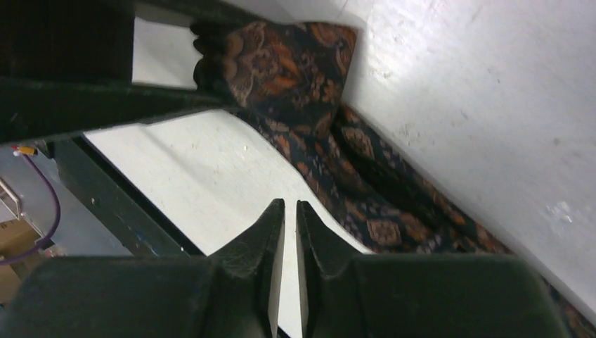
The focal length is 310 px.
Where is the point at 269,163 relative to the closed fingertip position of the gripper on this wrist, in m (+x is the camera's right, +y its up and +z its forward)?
(-0.015, 0.022, 0.059)

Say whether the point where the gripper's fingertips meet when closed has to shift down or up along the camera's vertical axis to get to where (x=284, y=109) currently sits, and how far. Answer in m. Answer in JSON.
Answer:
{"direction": "up", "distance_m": 0.044}

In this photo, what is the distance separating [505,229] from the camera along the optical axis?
0.144 metres

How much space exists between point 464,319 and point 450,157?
127 millimetres

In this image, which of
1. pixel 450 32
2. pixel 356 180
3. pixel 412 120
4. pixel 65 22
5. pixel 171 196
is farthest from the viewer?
pixel 171 196

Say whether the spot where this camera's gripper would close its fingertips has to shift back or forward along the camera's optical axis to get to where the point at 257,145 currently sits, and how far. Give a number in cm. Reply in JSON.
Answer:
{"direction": "forward", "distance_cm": 5.7}

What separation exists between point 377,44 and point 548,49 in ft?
0.202

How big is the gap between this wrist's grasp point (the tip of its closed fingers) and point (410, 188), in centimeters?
6.1

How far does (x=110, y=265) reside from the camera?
0.109ft

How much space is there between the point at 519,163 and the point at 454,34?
6.0 cm

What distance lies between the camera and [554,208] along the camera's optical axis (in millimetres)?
128

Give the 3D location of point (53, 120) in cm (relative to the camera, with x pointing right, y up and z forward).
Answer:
(-8.2, 1.6, 10.2)

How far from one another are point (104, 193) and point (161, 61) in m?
0.256

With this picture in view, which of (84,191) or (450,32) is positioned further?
(84,191)

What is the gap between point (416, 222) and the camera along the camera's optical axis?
155 mm

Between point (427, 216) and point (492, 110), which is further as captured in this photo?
point (427, 216)

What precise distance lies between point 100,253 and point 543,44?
25.95 inches

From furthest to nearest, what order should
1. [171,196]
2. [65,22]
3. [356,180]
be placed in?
[171,196] → [356,180] → [65,22]

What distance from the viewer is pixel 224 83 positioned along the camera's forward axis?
5.14 inches

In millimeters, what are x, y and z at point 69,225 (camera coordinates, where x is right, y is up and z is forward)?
(-435, -109, 579)

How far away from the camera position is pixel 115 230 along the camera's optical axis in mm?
439

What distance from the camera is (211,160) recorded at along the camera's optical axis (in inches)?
9.51

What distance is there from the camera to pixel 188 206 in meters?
0.297

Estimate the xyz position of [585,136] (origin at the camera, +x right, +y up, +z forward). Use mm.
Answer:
(108, 12, 112)

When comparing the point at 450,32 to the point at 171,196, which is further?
the point at 171,196

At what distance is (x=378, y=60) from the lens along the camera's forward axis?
13.8cm
